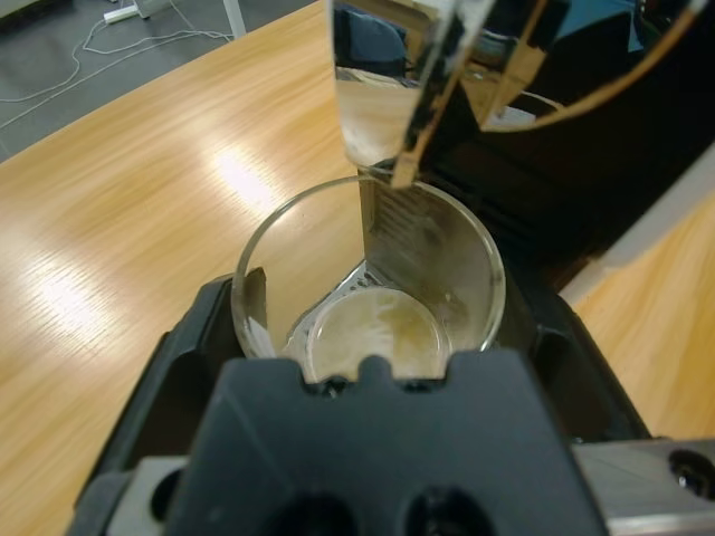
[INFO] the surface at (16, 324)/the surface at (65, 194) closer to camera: the surface at (16, 324)
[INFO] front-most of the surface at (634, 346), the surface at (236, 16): the surface at (634, 346)
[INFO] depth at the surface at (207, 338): 0.081 m
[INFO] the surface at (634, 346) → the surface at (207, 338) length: 0.219 m
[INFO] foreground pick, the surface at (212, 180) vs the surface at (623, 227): the surface at (623, 227)
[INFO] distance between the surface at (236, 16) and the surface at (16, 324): 1.582 m
